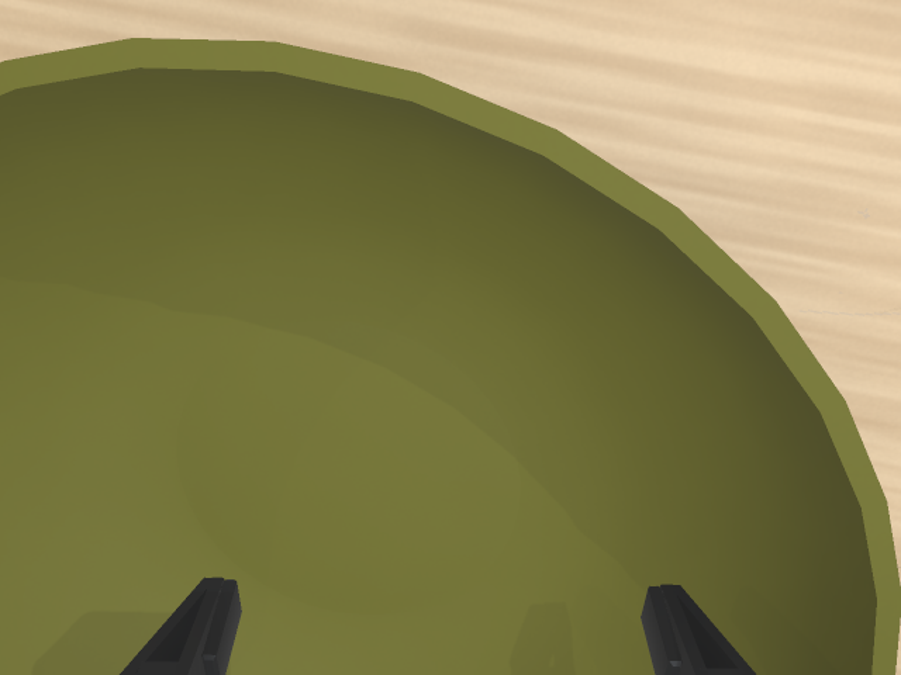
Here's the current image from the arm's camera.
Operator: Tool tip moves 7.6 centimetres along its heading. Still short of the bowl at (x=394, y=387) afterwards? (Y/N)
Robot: N
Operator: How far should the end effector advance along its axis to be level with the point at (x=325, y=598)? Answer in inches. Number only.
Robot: 1.3
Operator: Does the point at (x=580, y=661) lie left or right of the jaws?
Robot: right
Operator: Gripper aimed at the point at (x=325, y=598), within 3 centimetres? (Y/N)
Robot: N
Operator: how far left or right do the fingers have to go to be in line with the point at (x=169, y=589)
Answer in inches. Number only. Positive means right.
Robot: -2.4
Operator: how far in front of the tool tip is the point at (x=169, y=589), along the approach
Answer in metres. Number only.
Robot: 0.035
